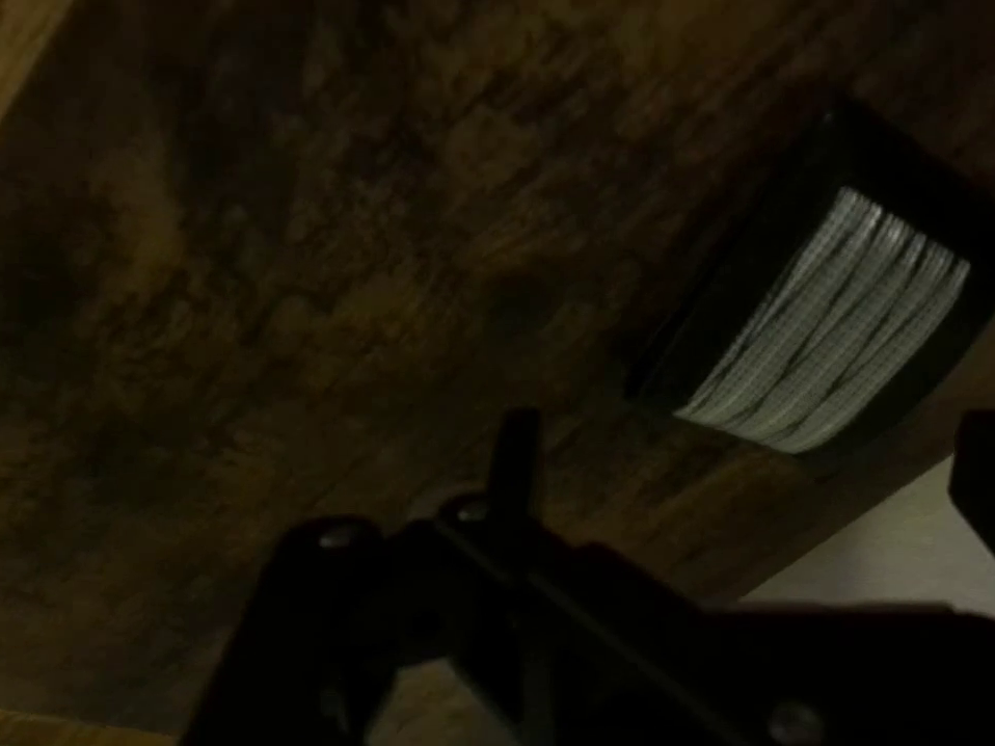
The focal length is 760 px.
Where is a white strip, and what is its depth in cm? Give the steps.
Location: (841, 323)
Endpoints: (753, 440), (912, 228)
Size in pixels = √((912 - 753)² + (440 - 228)²) = 265 px
Real size ≈ 8.9 cm
Depth = focal length × real size / size in pixels = 760 × 8.9 / 265 = 25.5 cm
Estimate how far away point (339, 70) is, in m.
0.184
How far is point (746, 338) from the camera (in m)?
0.243
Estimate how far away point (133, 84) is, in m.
0.176
